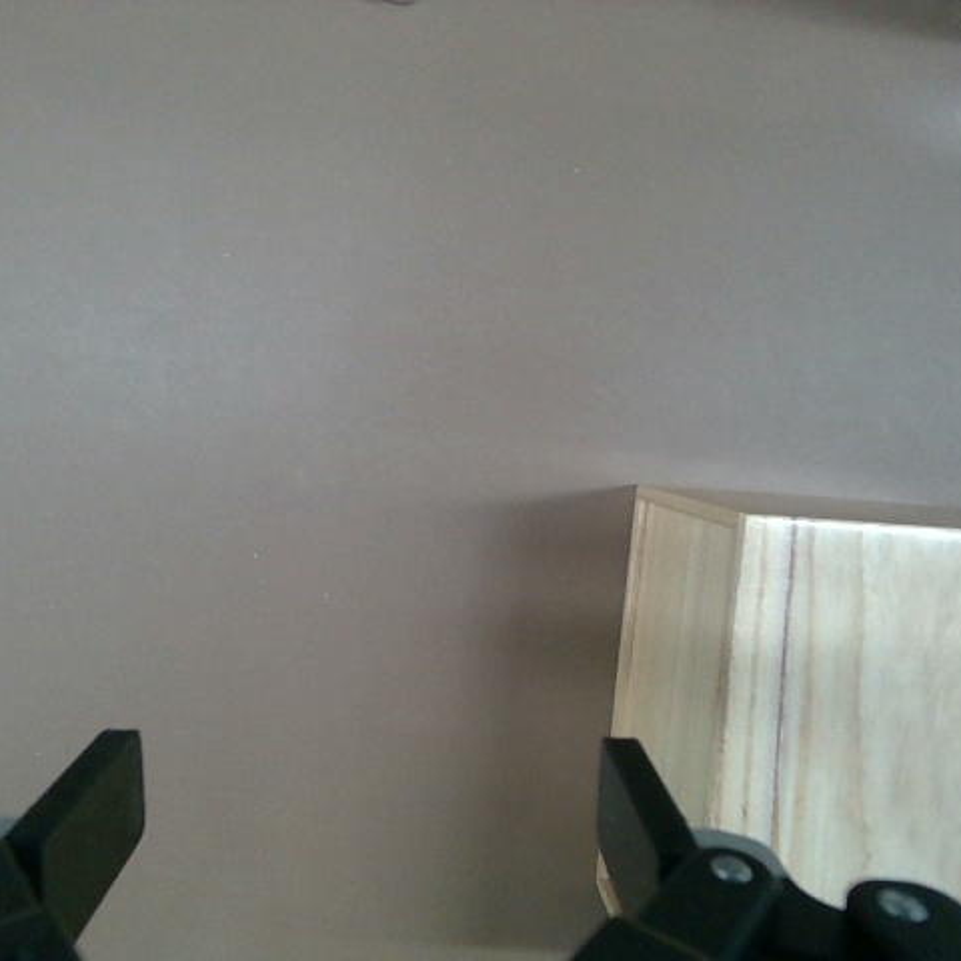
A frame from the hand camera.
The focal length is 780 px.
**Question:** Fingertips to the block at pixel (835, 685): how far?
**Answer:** 14.6 in away.

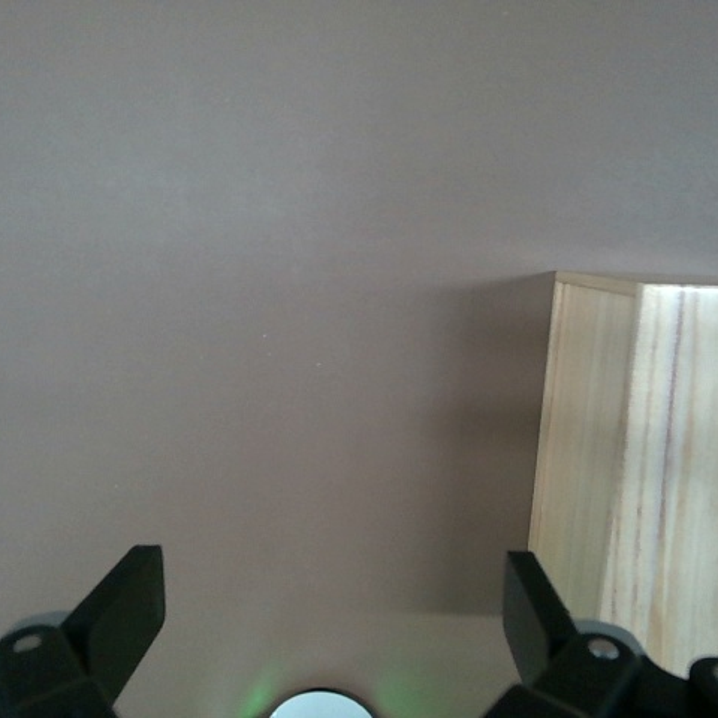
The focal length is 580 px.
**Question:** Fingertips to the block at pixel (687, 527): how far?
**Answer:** 14.9 in away.

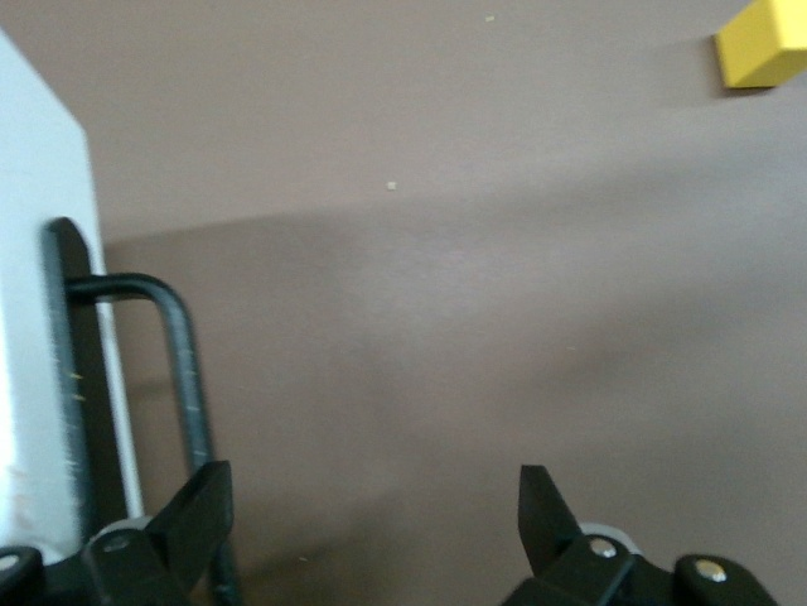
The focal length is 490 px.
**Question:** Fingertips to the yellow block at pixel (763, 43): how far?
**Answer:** 15.8 in away.

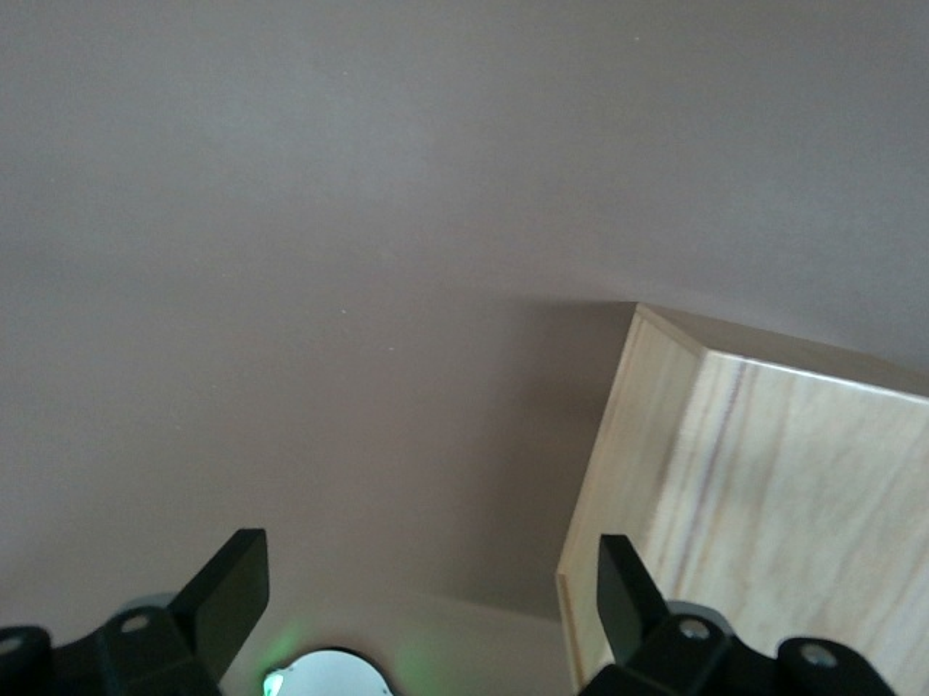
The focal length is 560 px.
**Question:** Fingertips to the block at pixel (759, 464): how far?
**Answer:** 13.4 in away.

